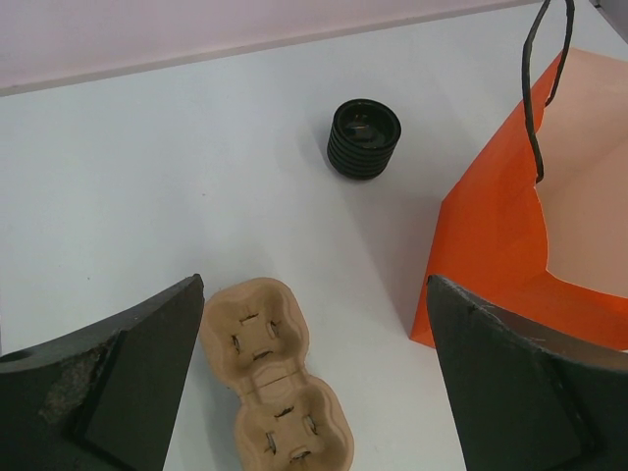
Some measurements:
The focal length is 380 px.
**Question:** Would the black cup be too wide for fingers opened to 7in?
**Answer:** No.

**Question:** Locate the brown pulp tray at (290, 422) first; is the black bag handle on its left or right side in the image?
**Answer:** right

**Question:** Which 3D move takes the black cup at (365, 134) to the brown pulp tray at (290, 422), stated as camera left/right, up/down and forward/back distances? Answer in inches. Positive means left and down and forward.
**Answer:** +3.6, +13.0, -4.7

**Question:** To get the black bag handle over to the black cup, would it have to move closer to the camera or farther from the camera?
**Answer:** farther

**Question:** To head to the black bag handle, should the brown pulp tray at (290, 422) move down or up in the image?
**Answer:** up

